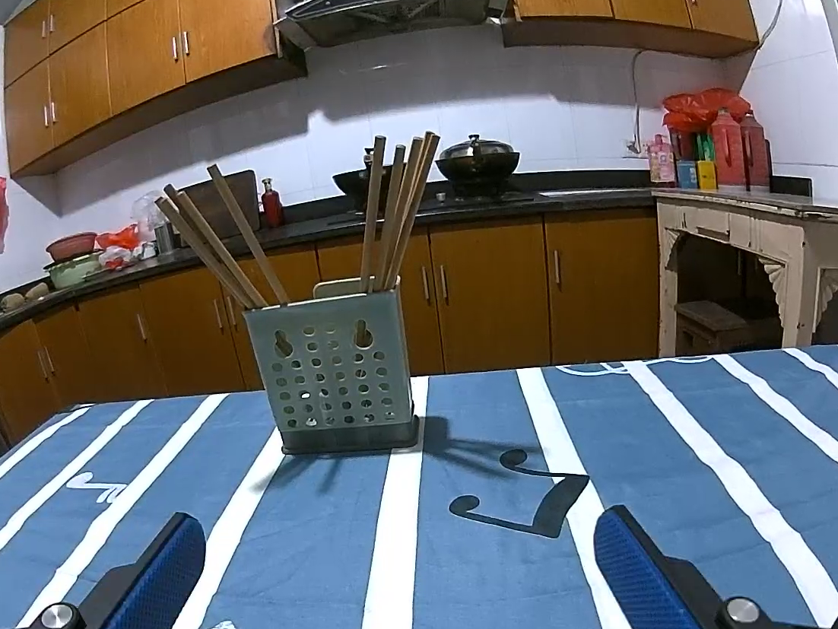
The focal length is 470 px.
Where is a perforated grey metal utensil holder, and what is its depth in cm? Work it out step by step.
Location: (340, 395)
Opposite edges: (263, 380), (407, 358)
Apparent size = sqrt((407 - 263)^2 + (380 - 358)^2) = 146 px
Physical size: about 12.9 cm
Depth = focal length * physical size / apparent size = 470 * 12.9 / 146 = 41.5 cm
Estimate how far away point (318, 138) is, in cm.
187.8
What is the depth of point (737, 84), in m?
1.44
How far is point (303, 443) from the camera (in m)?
0.43
